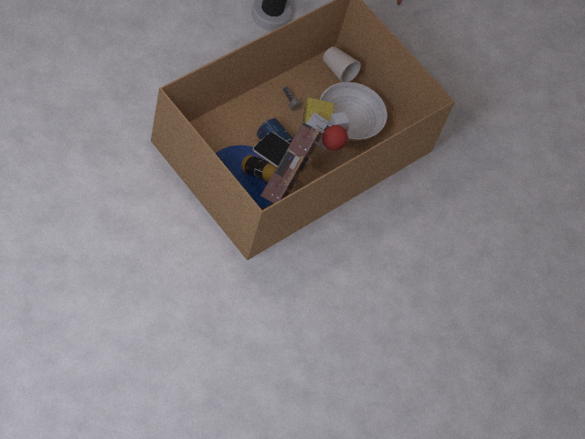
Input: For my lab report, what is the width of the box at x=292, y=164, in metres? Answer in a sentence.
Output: To grasp the box at x=292, y=164, the gripper must open about 0.05 m.
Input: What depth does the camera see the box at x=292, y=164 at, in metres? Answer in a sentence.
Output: The range from the camera to the box at x=292, y=164 is 3.19 m.
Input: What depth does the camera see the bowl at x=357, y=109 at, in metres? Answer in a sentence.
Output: Looking through the camera, the bowl at x=357, y=109 is about 3.54 m away.
